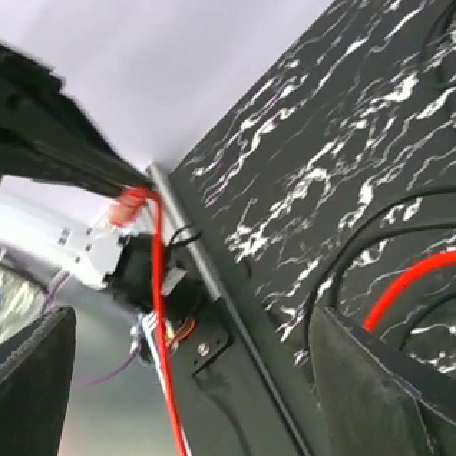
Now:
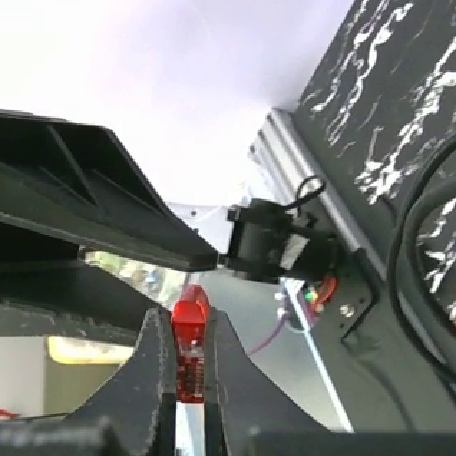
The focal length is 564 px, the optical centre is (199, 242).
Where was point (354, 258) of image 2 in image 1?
[215, 305]
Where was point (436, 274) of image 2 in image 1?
[287, 326]
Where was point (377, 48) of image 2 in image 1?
[261, 135]
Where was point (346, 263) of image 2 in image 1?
[207, 308]
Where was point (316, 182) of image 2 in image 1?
[187, 233]
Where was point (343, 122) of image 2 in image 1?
[220, 189]
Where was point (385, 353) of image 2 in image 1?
[232, 389]
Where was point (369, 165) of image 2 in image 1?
[239, 229]
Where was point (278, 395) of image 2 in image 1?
on the gripper
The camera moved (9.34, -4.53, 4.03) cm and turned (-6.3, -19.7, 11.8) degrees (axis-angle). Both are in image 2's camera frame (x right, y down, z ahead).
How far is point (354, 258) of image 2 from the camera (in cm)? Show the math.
In image 1: (215, 305)
Lens distortion: small
Without the rotation = (215, 305) rotated by (6.3, 19.7, -11.8) degrees = (424, 219)
Disparity in x = 424 - 354 = 70 px
Pixels from centre = 424 - 199 = 225 px
Depth = (focal length * move right - pixels from centre * move ahead) / disparity = (564 * 9.34 - 225 * 4.03) / 70 = (5267.76 - 906.75) / 70 = 4361.01 / 70 = 62.3 cm
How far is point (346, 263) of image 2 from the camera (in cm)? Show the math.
In image 1: (207, 308)
Lens distortion: small
Without the rotation = (207, 308) rotated by (6.3, 19.7, -11.8) degrees = (416, 224)
Disparity in x = 416 - 346 = 70 px
Pixels from centre = 416 - 199 = 217 px
Depth = (focal length * move right - pixels from centre * move ahead) / disparity = (564 * 9.34 - 217 * 4.03) / 70 = (5267.76 - 874.51) / 70 = 4393.25 / 70 = 62.8 cm
